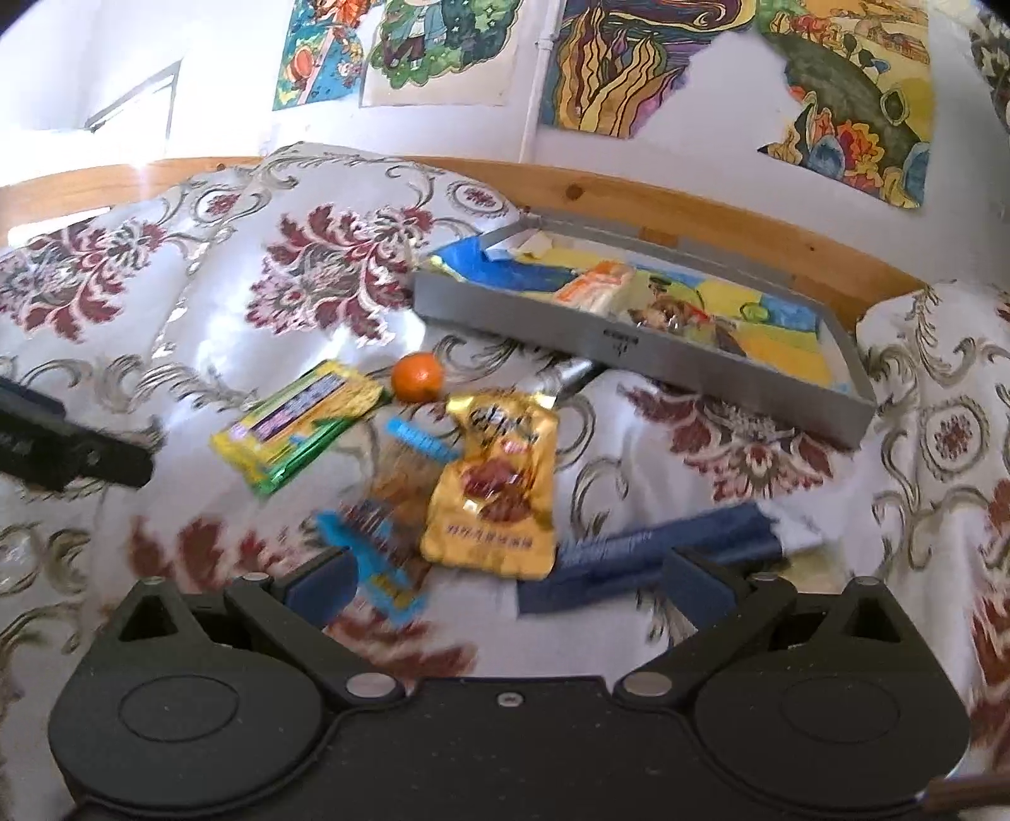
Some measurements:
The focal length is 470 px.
What would you say the width of the gold snack pouch at pixel x=489, y=514 is? A rough figure will do.
Answer: 55 millimetres, roughly.
Checking: how far is the gold snack pouch at pixel x=489, y=514 from the patterned cloth at pixel x=177, y=309? A rough figure will do.
Answer: Best guess: 264 millimetres.
Which is nearer to the camera, would you say: the patterned cloth at pixel x=177, y=309 or the gold snack pouch at pixel x=489, y=514?
Answer: Going with the gold snack pouch.
